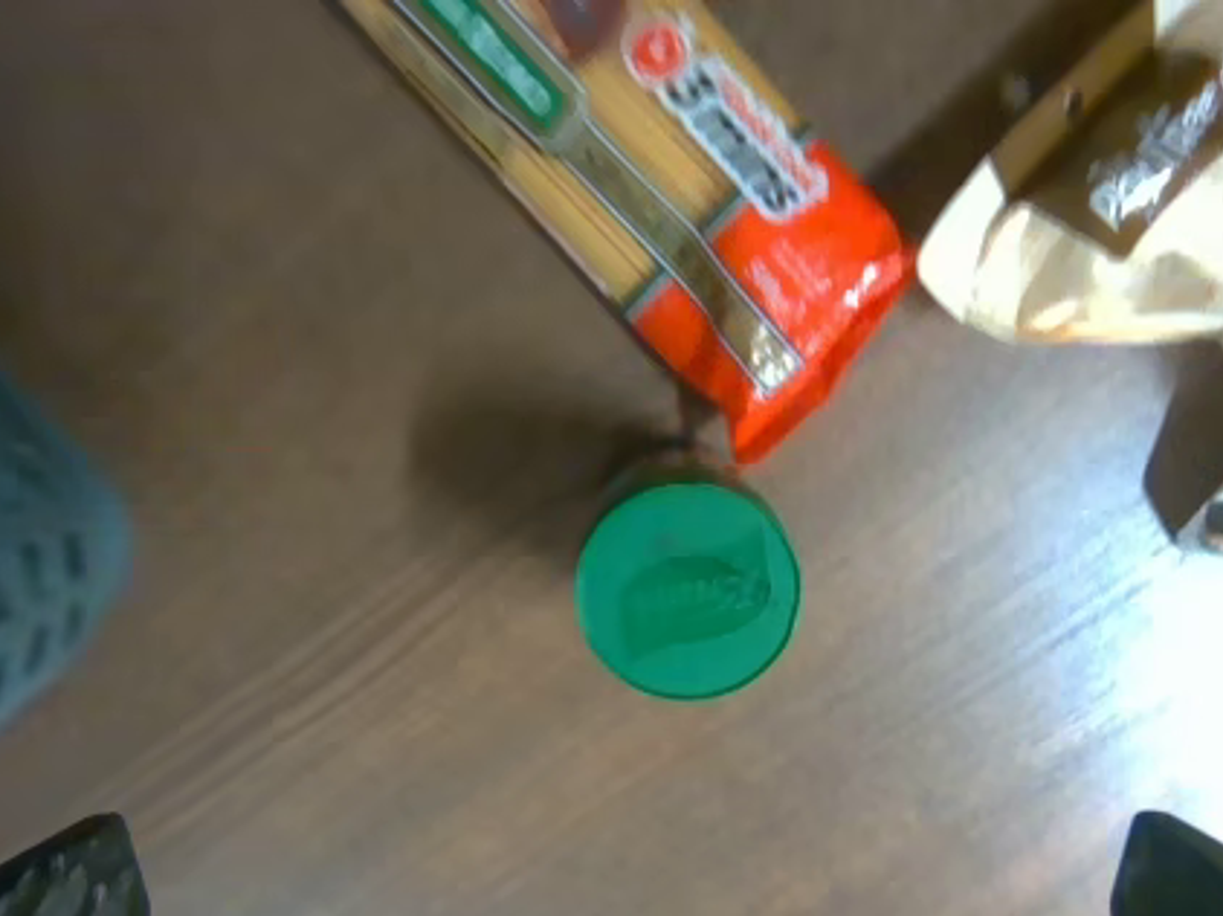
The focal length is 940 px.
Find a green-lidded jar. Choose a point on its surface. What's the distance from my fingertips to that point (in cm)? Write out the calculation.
Where the fingertips would meet: at (633, 864), depth: about 9.5 cm
Green-lidded jar: at (691, 589), depth: about 27.1 cm
Forward = object depth - fingertip depth = 27.1 - 9.5 = 17.6 cm
Right of the fingertips: about 1.6 cm
Down from the fingertips: about -1.5 cm
Total distance = sqrt(forward^2 + right^2 + down^2) = sqrt(17.6^2 + 1.6^2 + (-1.5)^2) = 17.7 cm
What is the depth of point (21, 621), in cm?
28.4
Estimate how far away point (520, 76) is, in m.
0.291
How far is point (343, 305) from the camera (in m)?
0.338
